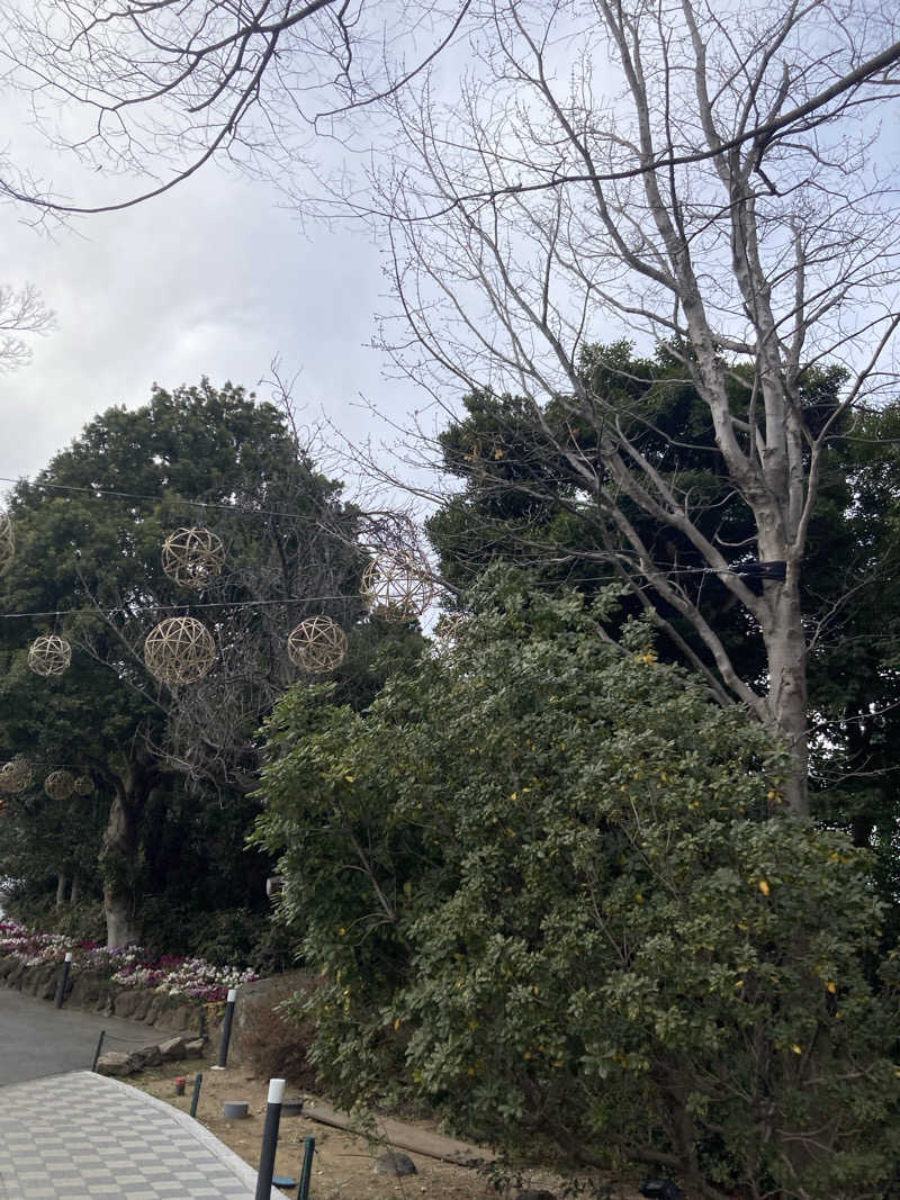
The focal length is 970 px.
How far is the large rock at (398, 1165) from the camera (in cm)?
761.3
